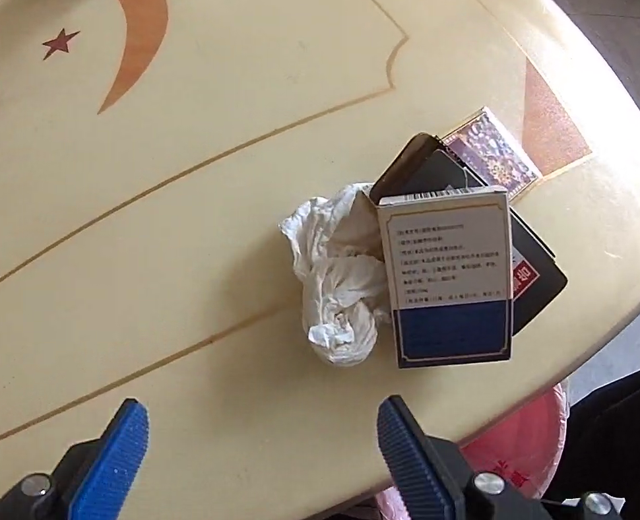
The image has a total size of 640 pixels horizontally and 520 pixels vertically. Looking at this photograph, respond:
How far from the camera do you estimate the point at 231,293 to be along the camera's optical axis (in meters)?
0.22

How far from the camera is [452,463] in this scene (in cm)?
8.3

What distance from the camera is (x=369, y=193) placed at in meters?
0.20

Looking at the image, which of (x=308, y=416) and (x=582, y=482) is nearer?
(x=308, y=416)

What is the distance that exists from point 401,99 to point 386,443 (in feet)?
0.73

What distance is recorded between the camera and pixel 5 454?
7.32 inches

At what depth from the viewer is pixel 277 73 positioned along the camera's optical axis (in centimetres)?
25.7

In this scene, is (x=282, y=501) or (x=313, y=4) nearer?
(x=282, y=501)

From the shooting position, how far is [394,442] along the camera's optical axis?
0.10 metres

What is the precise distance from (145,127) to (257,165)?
0.08 metres

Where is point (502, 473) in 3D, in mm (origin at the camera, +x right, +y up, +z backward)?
(258, -277, -455)

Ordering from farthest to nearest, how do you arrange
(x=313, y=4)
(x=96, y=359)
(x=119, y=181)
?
(x=313, y=4) → (x=119, y=181) → (x=96, y=359)

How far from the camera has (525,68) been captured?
0.910 ft

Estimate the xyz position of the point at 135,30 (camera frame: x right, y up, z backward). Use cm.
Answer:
(-13.9, 18.9, -26.4)

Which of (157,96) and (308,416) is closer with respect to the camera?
(308,416)

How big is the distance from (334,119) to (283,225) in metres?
0.09

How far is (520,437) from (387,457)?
0.48 meters

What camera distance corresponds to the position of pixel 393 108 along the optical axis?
0.26 meters

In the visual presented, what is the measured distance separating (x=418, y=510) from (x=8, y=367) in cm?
25.7

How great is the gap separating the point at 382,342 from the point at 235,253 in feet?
0.32

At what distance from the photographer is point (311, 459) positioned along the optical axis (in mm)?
204

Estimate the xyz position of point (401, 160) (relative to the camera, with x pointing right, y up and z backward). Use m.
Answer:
(0.040, 0.049, -0.192)

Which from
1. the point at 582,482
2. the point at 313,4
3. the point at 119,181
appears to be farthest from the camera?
the point at 582,482
